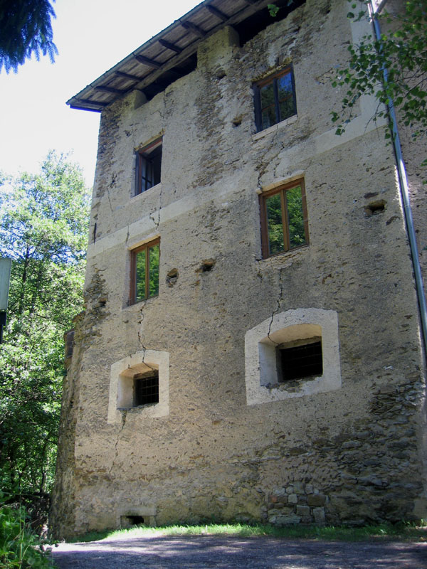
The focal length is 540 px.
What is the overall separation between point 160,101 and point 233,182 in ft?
11.4

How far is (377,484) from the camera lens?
6.45 metres

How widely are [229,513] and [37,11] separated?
660 cm

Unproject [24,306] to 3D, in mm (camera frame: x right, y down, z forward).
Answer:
(-6433, 739, 18547)

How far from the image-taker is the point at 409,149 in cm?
799

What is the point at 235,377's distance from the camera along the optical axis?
824 centimetres

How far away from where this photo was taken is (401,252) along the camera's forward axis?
23.6ft

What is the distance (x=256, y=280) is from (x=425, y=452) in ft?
11.5

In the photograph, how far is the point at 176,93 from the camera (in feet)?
37.7

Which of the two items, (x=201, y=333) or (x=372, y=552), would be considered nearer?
(x=372, y=552)

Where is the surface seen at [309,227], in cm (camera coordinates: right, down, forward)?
(146, -87, 825)

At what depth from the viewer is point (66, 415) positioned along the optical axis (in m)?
10.8

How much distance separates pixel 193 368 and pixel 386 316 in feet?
10.7

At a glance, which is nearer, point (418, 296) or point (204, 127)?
point (418, 296)

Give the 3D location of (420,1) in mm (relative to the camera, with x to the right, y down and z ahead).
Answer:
(2331, -3187, 6121)

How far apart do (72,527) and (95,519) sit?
55 cm

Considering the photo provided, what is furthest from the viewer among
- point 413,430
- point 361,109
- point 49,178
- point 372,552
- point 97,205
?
point 49,178

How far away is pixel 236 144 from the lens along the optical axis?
981 centimetres

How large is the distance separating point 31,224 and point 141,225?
386 inches

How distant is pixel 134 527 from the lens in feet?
28.1

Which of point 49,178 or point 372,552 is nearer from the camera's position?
point 372,552

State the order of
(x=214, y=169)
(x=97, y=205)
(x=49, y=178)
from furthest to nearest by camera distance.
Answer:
(x=49, y=178), (x=97, y=205), (x=214, y=169)

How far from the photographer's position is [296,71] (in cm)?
943
